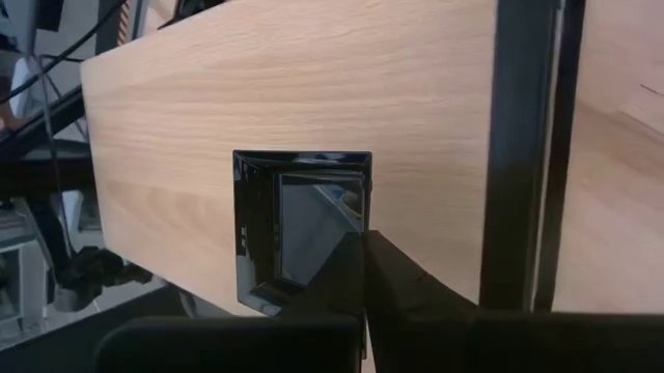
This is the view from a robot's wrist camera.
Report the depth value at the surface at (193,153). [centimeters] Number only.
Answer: 23.2
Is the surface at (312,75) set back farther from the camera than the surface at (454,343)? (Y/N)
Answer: Y
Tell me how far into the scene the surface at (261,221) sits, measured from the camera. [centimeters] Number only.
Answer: 14.0
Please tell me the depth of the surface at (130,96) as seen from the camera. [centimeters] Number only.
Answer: 27.5
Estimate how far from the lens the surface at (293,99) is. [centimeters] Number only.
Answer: 17.0
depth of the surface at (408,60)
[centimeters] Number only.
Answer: 13.4
